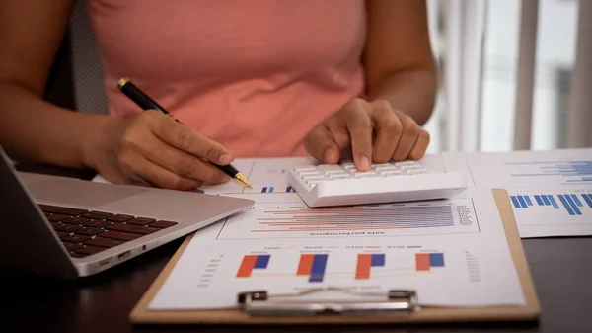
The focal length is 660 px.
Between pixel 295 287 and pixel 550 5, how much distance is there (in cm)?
130

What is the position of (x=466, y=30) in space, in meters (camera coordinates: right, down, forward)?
(0.42, -0.33, 1.62)

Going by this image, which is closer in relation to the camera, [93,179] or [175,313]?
[175,313]

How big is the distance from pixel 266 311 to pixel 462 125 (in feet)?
4.39

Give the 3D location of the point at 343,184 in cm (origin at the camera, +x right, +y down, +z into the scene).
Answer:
(5, 2, 64)

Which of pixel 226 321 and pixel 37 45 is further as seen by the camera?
pixel 37 45

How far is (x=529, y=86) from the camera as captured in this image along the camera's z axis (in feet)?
4.80

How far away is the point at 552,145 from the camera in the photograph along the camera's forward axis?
1698 mm

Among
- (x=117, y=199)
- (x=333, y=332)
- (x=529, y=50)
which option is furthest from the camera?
(x=529, y=50)

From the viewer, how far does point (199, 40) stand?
0.98m

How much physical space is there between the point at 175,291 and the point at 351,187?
0.22m

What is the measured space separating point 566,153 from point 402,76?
34 cm

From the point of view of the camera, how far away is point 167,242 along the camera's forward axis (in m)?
0.57

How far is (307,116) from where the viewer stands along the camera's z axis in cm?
106

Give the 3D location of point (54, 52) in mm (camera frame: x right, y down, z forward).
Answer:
(-382, -180, 1050)

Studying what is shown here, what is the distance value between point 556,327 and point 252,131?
67cm

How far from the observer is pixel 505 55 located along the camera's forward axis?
1.70 meters

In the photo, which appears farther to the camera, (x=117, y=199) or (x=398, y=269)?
(x=117, y=199)

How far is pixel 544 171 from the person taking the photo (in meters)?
0.74

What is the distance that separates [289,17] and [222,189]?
1.19 ft

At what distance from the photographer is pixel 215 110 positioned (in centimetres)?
101

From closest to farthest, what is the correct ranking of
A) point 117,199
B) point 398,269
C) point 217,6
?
point 398,269 → point 117,199 → point 217,6

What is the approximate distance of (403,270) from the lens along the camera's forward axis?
1.61 ft
